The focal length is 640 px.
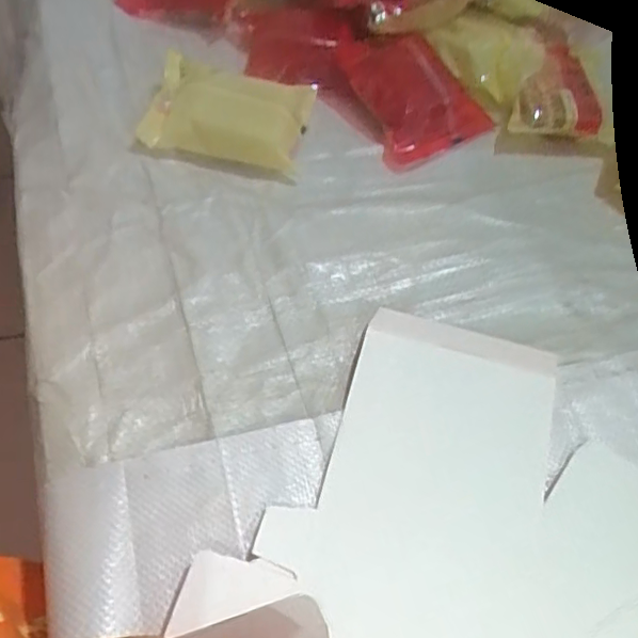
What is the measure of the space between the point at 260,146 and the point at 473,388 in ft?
0.809

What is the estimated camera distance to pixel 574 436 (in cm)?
40.2

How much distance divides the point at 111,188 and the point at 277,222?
12.7 centimetres

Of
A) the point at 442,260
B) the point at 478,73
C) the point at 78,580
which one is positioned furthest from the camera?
the point at 478,73

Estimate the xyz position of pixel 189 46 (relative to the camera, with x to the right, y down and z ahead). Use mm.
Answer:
(-120, -252, 593)

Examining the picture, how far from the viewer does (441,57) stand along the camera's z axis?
1.799 ft

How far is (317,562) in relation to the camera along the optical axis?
1.146 ft

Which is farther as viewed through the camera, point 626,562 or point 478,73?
point 478,73

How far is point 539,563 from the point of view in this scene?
35.8cm

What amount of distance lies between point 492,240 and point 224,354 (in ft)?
0.703

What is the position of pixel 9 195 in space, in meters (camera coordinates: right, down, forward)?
(-0.613, -0.244, 1.271)

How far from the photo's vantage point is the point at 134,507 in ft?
1.195

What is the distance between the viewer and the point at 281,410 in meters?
0.403

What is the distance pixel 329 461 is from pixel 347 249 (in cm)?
16.1

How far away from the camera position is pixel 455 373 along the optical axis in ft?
1.350

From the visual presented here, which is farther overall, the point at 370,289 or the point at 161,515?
the point at 370,289

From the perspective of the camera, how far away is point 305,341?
433 millimetres

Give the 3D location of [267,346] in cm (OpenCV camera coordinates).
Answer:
(-3.4, 1.8, 42.7)

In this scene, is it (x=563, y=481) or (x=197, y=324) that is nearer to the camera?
(x=563, y=481)

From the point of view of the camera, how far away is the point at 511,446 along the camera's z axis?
395 millimetres

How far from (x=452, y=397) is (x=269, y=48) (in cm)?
33.6

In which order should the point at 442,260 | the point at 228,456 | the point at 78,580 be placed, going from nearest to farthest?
1. the point at 78,580
2. the point at 228,456
3. the point at 442,260

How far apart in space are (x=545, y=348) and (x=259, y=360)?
19.2cm
